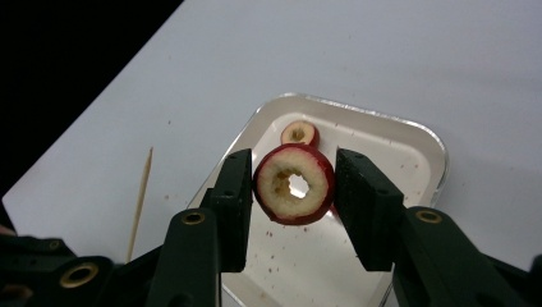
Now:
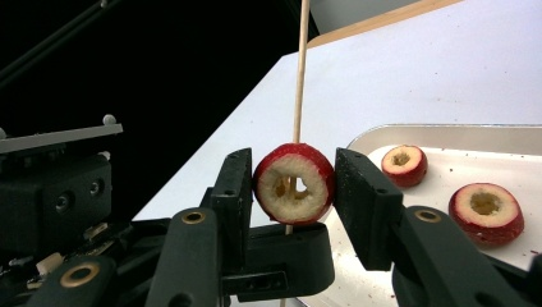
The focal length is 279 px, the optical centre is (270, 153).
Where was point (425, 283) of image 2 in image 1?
on the gripper
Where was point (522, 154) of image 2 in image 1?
[390, 139]
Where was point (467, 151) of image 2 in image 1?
[354, 130]
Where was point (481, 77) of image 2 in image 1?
[383, 51]
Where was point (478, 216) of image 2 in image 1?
hidden
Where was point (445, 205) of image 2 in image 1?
hidden
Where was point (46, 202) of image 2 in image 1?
out of view
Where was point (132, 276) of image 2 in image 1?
on the gripper
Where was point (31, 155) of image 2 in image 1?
out of view
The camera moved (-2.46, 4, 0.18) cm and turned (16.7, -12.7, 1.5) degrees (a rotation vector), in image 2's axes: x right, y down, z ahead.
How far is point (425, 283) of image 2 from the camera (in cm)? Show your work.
Same point in image 1: it moves with the camera, so can't triangulate
Estimated depth ≈ 5.2 cm
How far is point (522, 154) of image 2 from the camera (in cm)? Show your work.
Same point in image 1: (390, 139)
Lens distortion: small
Without the rotation = (390, 139) rotated by (-16.7, 12.7, -1.5) degrees = (479, 221)
Parallax in y = 221 − 154 = 67 px
Pixels from centre = 221 − 153 = 68 px
Depth = (focal length × move down − pixels from centre × move ahead) / parallax = (279 × 4 − 68 × 0.18) / 67 = (1116 − 12.24) / 67 = 1103.76 / 67 = 16.5 cm
